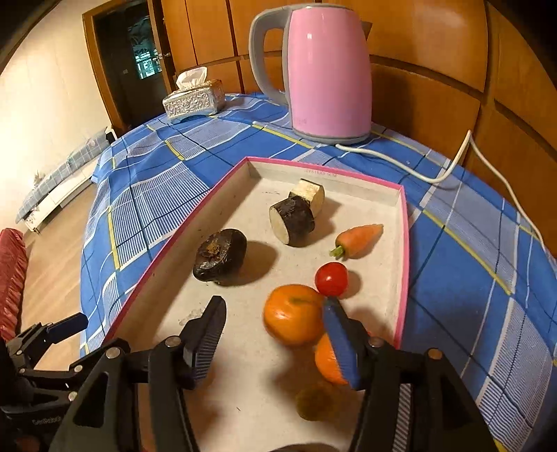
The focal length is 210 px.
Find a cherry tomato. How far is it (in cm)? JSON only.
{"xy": [331, 279], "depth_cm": 14.4}
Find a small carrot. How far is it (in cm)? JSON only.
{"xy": [359, 236], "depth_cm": 16.9}
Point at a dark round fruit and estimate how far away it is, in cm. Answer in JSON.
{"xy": [219, 256], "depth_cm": 15.5}
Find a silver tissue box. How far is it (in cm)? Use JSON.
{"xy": [195, 97], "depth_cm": 48.0}
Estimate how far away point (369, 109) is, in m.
0.27
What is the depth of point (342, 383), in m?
0.10
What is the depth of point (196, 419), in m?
0.10
